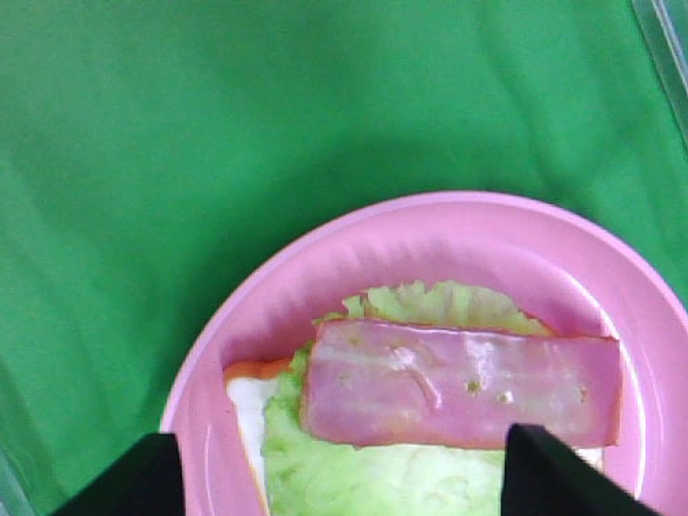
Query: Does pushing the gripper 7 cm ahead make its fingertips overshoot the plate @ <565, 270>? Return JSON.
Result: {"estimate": false}
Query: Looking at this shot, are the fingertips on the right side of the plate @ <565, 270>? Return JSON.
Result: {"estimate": false}
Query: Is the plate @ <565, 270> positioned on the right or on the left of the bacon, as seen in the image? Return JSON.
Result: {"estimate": "right"}
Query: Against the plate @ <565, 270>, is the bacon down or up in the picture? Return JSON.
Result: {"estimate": "down"}
